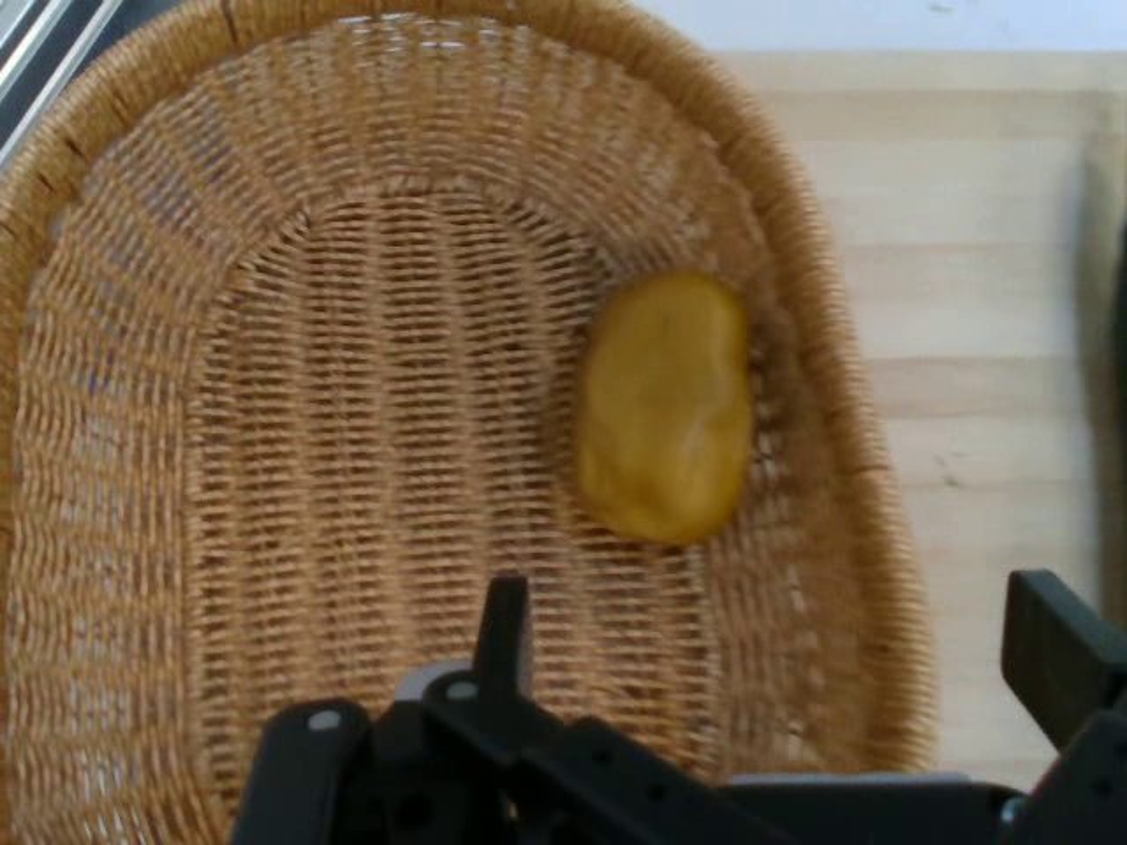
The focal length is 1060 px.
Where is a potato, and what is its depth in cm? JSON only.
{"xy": [668, 405], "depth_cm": 32.4}
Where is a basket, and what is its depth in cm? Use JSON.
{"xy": [124, 442], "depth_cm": 36.1}
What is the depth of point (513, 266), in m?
0.401
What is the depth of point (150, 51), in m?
0.355
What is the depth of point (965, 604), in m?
0.369
